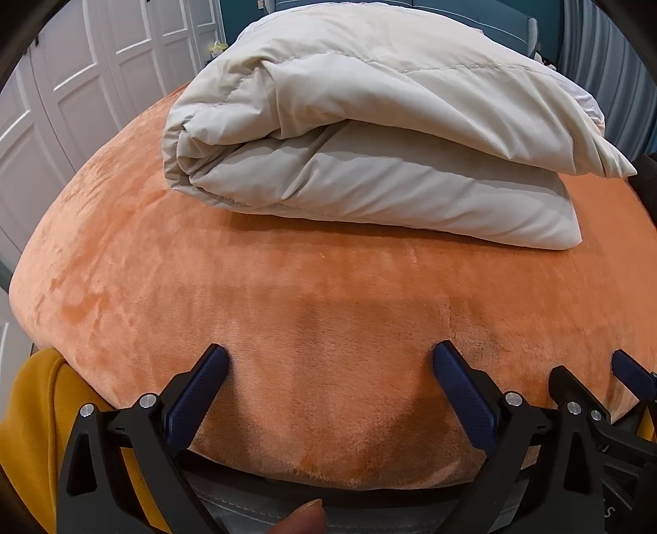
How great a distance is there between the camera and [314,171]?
9.5 cm

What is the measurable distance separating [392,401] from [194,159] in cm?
12.6

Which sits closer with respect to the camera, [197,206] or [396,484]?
[396,484]

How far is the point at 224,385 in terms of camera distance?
0.094 meters

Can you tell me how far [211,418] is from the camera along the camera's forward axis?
87 mm

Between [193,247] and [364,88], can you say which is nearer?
[364,88]

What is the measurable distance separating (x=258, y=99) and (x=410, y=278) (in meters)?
0.099

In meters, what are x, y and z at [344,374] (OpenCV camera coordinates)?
(0.006, 0.038, 0.094)

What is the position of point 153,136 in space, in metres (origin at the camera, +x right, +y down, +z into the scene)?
(-0.235, -0.186, 0.238)

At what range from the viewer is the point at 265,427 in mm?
85

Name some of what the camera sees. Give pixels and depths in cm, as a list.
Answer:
- cream padded garment (369, 136): 8.7 cm
- orange plush bed cover (287, 296): 11.2 cm

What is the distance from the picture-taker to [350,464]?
0.077 meters

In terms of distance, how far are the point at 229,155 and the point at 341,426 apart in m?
0.115

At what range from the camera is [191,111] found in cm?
7.2

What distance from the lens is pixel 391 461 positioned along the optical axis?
0.252ft

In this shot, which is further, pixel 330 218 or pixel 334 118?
pixel 330 218

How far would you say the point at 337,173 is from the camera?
0.095 m

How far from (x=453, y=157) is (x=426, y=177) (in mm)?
16
